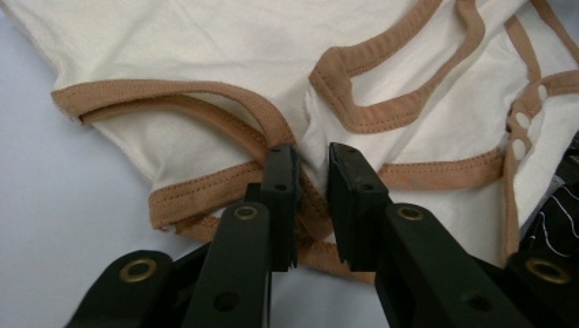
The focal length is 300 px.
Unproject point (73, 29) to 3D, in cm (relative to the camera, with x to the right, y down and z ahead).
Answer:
(-8.5, -5.3, 11.6)

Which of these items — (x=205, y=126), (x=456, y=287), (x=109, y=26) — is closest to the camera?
(x=456, y=287)

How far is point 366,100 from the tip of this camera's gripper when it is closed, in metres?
0.043

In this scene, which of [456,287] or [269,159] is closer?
[456,287]

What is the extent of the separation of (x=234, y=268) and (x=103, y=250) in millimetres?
69

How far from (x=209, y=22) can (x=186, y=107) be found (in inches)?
2.51

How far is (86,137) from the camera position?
0.369 feet

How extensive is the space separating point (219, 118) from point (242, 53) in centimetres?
4.4

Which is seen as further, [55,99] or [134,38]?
[134,38]

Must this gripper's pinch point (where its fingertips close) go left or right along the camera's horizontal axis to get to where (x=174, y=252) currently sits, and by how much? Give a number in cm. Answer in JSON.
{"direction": "left", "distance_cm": 4.9}

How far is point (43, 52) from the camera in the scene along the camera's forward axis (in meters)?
0.113

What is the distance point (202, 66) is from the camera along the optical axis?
0.124 meters

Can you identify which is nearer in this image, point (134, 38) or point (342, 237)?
point (342, 237)

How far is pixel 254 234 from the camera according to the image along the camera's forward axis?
0.063 metres

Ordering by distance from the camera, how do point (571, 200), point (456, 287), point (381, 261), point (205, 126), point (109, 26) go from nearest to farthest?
point (456, 287) < point (381, 261) < point (205, 126) < point (109, 26) < point (571, 200)

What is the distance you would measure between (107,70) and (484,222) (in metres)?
0.147

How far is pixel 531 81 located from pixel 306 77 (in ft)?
0.424

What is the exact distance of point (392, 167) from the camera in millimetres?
112

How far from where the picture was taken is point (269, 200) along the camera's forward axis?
0.247ft

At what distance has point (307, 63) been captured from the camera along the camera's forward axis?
0.423 ft

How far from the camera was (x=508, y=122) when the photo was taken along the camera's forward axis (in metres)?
0.127

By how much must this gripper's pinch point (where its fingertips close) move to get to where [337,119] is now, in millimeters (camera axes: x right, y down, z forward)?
(9, -25, 4)

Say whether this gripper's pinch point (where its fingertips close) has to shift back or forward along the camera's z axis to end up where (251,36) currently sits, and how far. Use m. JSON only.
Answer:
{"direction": "forward", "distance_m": 0.026}

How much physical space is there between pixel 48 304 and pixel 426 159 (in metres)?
0.138

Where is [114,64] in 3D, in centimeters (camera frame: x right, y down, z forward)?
(-6.5, -3.7, 10.8)

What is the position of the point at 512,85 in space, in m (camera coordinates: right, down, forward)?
(0.116, -0.041, 0.152)

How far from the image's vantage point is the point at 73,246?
97 mm
